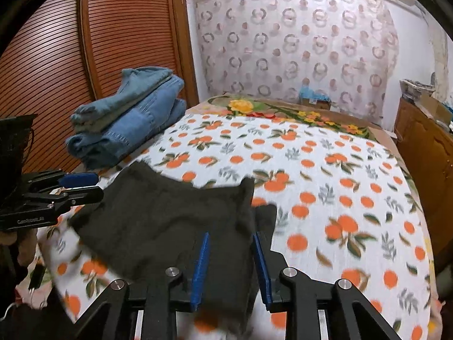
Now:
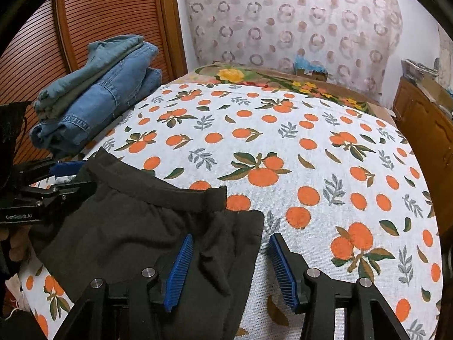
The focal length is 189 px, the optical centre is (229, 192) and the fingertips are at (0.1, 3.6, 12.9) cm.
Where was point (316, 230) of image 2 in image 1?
[313, 219]
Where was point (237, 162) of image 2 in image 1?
[256, 177]
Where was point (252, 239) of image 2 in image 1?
[269, 222]
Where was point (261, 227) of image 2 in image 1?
[274, 215]
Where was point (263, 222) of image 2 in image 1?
[276, 214]
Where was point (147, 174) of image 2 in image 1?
[185, 184]
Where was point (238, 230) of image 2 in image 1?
[259, 218]
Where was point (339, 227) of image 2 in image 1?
[330, 218]
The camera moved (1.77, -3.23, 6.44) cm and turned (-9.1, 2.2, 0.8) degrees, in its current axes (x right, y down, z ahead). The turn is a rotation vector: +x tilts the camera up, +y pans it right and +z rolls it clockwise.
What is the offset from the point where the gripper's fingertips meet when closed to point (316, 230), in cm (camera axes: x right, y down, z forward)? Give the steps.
Same point in image 1: (313, 219)
Lens distortion: small
With the camera's turn undone = (313, 219) rotated by (9.1, -2.2, -0.8) degrees = (304, 188)
Shift in y = 188 - 230 = -42 px
Pixels from centre = 188 - 192 = -4 px
Depth = (focal length × move down - pixels from centre × move ahead) / shift = (189 × (-3.23) - (-4) × 6.44) / (-42) = (-610.47 - (-25.76)) / (-42) = -584.71 / (-42) = 13.9 cm
Right of the camera ≈ 7.0 cm
Down from the camera ≈ 3.1 cm
Offset = (right, down, depth) - fingertips = (7.0, 3.1, 13.9) - (0.1, 3.6, 12.9) = (6.9, -0.5, 1.0) cm
Between the fingers? no
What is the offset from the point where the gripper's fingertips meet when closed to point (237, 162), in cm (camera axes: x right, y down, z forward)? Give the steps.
Same point in image 1: (256, 177)
Lens distortion: small
With the camera's turn undone = (256, 177) rotated by (9.1, -2.2, -0.8) degrees = (249, 146)
Shift in y = 146 - 162 = -16 px
Pixels from centre = 146 - 192 = -46 px
Depth = (focal length × move down - pixels from centre × move ahead) / shift = (189 × (-3.23) - (-46) × 6.44) / (-16) = (-610.47 - (-296.24)) / (-16) = -314.23 / (-16) = 19.6 cm
Right of the camera = (x - centre x) × depth / focal length = (237 - 229) × 19.6 / 189 = 0.8 cm
Down from the camera = (y - centre y) × depth / focal length = (162 - 192) × 19.6 / 189 = -3.1 cm
Offset = (right, down, depth) - fingertips = (0.8, -3.1, 19.6) - (0.1, 3.6, 12.9) = (0.7, -6.7, 6.7) cm
Between the fingers? no
